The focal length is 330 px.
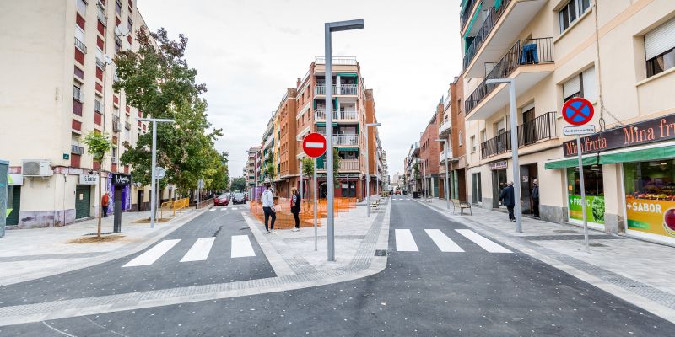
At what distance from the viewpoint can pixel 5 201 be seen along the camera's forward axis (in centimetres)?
1234

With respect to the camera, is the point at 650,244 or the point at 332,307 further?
the point at 650,244

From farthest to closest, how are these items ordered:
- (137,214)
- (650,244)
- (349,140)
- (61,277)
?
(349,140) > (137,214) > (650,244) > (61,277)

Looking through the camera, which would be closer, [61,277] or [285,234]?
[61,277]

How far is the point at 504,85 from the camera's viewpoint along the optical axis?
48.8 feet

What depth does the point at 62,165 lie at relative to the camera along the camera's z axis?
16.4 metres

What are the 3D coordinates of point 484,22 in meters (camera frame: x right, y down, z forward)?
(7.92, -7.88, 17.58)

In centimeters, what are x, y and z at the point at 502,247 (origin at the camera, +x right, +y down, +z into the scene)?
(410, 196, 812)

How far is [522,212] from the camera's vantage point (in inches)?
643

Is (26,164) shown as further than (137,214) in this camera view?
No

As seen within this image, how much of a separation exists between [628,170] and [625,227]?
1.63 meters

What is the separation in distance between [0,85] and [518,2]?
24.0m

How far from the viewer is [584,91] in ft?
38.0

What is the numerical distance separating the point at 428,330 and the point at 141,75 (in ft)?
66.4

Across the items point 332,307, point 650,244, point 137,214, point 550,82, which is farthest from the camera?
point 137,214

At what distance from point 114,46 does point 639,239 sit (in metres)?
29.6

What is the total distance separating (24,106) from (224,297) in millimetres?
18299

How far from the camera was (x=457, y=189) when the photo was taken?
110 feet

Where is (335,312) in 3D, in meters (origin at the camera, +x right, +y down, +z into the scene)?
(-0.03, 1.80, 4.08)

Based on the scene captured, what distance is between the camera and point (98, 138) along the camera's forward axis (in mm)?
11055

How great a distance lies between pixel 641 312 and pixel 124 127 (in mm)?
30152

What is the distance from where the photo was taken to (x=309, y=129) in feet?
122

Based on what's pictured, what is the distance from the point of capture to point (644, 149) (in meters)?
8.11
